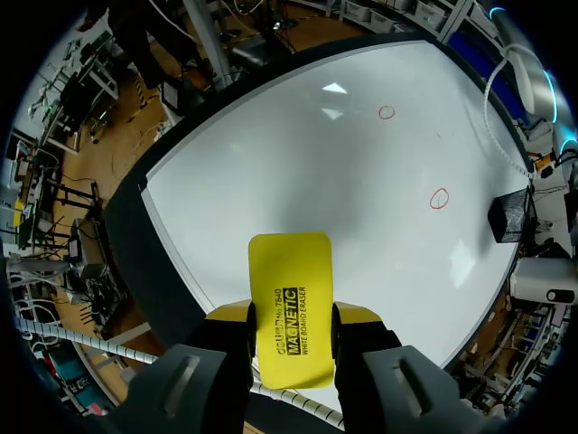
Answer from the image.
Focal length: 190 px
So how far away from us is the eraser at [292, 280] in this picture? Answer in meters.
0.096
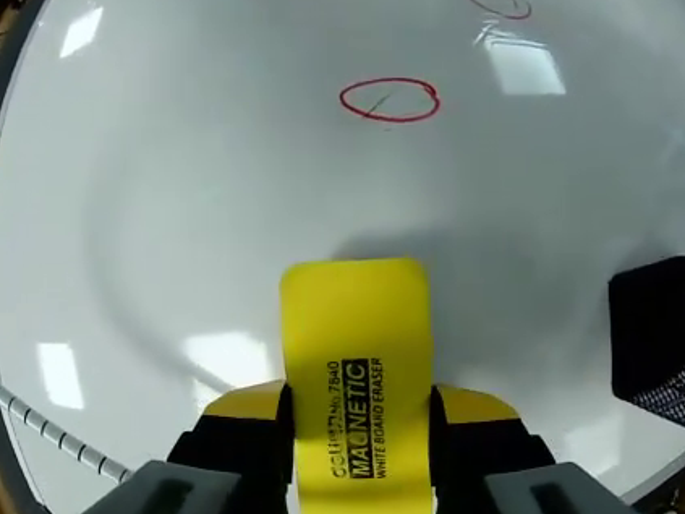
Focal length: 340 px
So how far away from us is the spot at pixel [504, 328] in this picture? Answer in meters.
0.141
